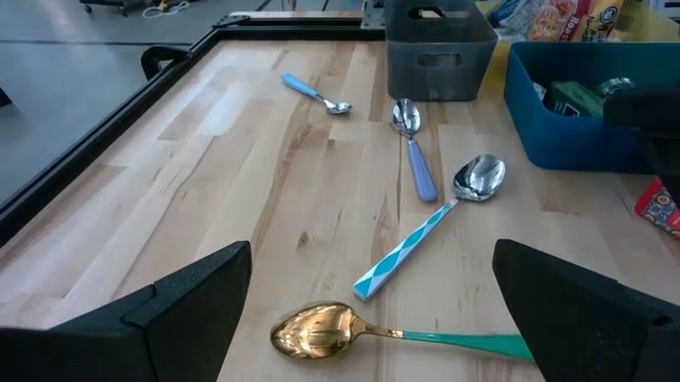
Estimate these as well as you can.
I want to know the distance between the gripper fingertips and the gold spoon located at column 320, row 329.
~150 mm
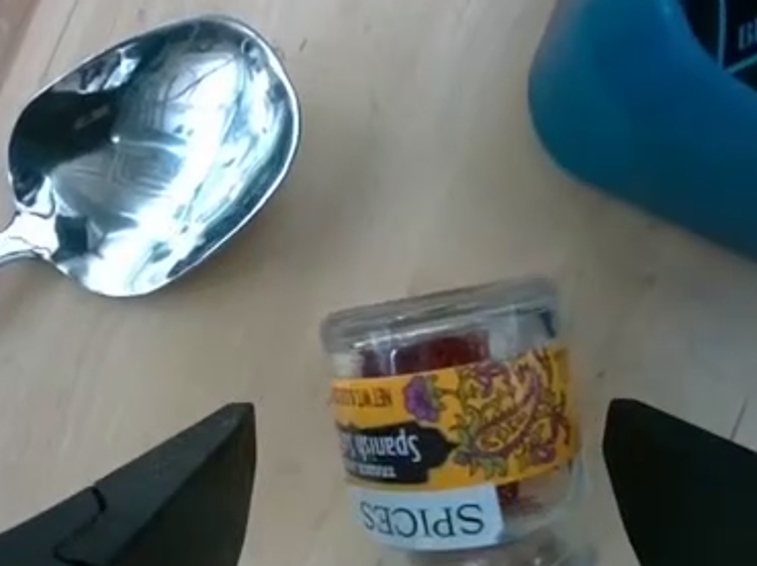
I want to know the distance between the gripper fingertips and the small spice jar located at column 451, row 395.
~12 mm
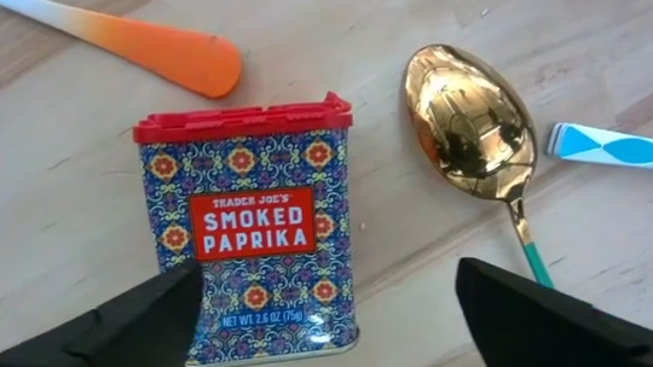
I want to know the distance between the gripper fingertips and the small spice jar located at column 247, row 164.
~39 mm
